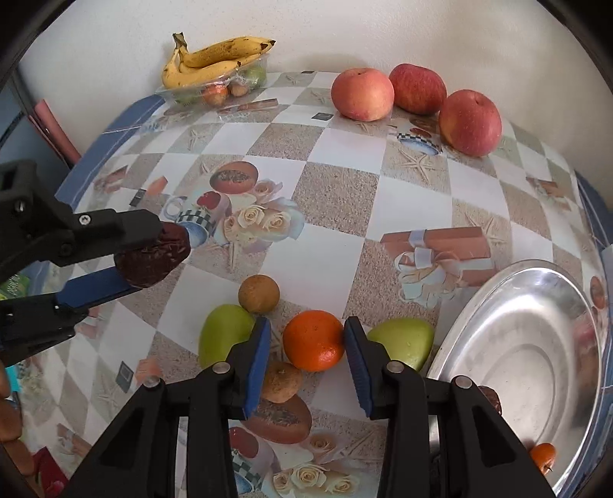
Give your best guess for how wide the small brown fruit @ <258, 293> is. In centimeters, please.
I'd estimate 2.6 centimeters.
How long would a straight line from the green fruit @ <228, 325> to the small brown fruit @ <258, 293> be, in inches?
Estimated: 1.1 inches.
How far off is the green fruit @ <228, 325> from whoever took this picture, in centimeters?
About 12.2 centimeters.
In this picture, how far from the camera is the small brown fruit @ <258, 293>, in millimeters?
I'd estimate 140 millimeters.
